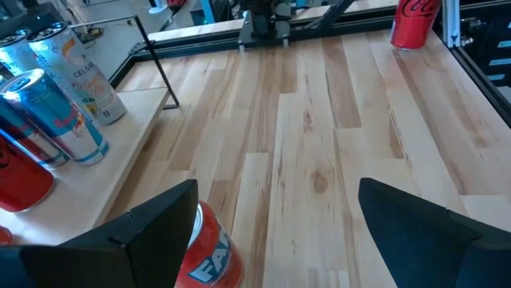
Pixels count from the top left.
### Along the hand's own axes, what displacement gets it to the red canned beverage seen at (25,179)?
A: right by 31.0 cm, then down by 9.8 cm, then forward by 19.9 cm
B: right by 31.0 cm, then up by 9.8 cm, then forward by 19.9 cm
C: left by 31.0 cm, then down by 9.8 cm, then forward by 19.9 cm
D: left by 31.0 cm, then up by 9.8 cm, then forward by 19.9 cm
C

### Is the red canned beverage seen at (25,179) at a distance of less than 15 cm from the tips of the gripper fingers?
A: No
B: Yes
A

